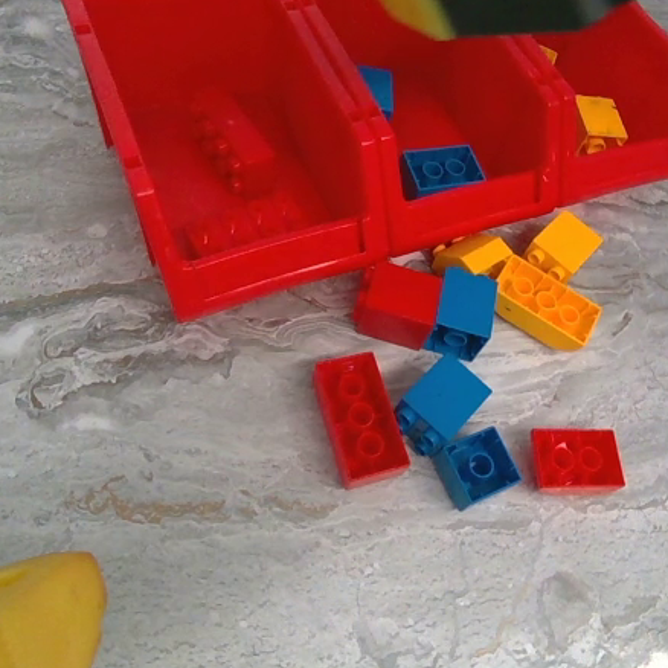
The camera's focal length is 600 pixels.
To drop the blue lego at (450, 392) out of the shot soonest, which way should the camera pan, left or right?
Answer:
left
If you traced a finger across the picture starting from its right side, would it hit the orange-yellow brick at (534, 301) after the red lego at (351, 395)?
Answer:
no
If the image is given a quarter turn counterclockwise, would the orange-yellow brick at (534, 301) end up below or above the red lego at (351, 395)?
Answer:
above
